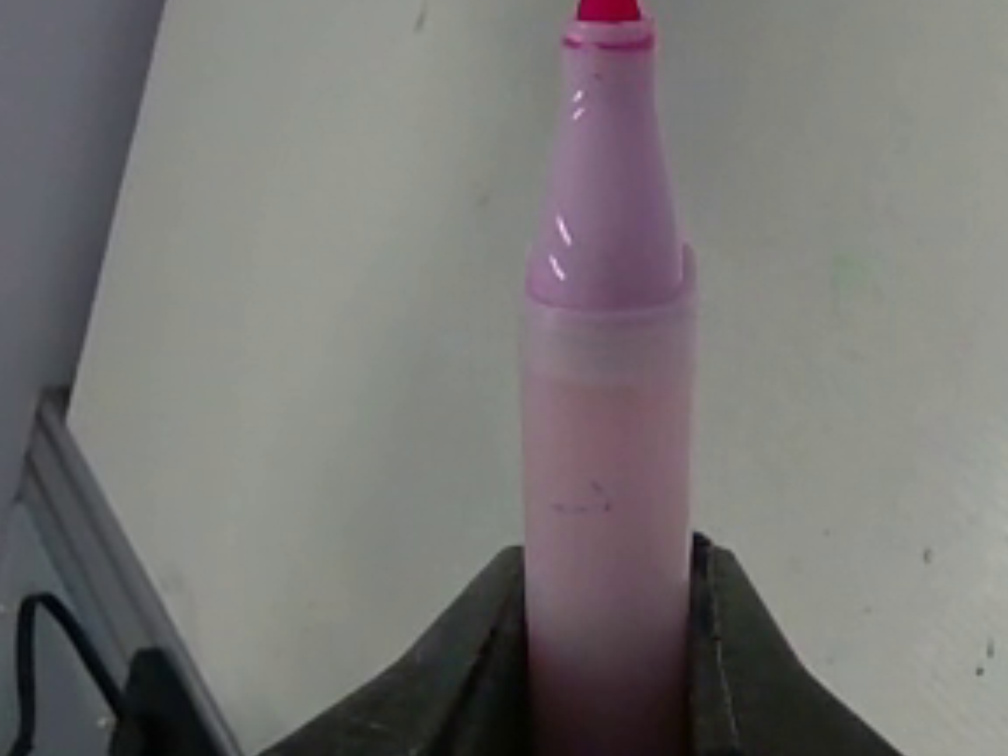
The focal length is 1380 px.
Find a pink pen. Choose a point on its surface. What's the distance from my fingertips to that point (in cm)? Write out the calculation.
Where the fingertips would meet: pixel (615, 576), depth ≈ 14.9 cm
Pink pen: pixel (610, 334), depth ≈ 10.3 cm
Forward = object depth - fingertip depth = 10.3 - 14.9 = -4.6 cm
Right of the fingertips ≈ 0.1 cm
Down from the fingertips ≈ -2.4 cm
Straight-line distance = √(forward² + right² + down²) = √((-4.6)² + 0.1² + (-2.4)²) = 5.2 cm
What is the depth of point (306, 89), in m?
0.545
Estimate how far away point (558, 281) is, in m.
0.104
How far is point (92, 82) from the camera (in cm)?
68.4
